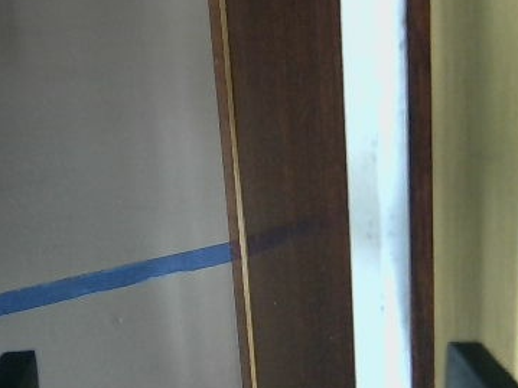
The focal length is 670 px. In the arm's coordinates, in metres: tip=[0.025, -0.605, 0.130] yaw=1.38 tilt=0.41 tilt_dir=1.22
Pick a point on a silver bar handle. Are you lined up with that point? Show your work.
Silver bar handle: at (372, 206)
Spot straight below the gripper: (89, 208)
Offset right in the picture ≈ 0.025 m
Offset up in the picture ≈ 0.040 m
Picture right, in the arm's axes = (cos(yaw), sin(yaw)) = (cos(1.38), sin(1.38)) = (0.190, 0.982)
Picture up, in the arm's axes = (-sin(yaw), cos(yaw)) = (-0.982, 0.190)
Move = offset right * picture right + offset up * picture up = 0.025 * (0.190, 0.982) + 0.040 * (-0.982, 0.190) = (-0.035, 0.032) m
Target = tip + move = (0.025, -0.605) + (-0.035, 0.032) = (-0.010, -0.573) m
Length of the move = sqrt((-0.035)^2 + 0.032^2) = 0.047 m
Lined up (within 0.02 m)? 0.047 >= 0.02, so no
